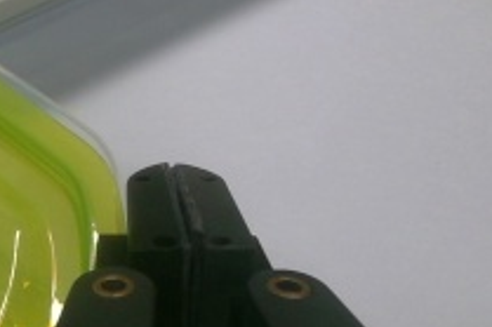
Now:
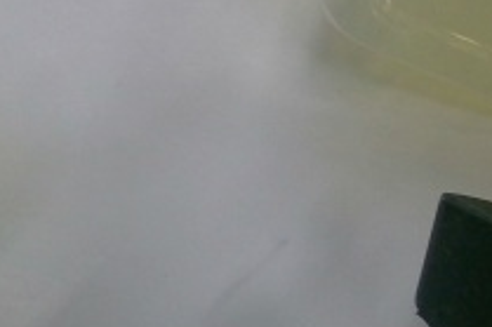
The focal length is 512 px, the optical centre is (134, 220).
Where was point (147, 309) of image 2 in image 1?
out of view
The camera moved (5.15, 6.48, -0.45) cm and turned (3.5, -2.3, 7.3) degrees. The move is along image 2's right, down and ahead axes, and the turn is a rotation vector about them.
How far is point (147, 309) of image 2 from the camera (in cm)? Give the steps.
Match in image 1: out of view, so can't triangulate
Estimated depth ≈ 12.5 cm
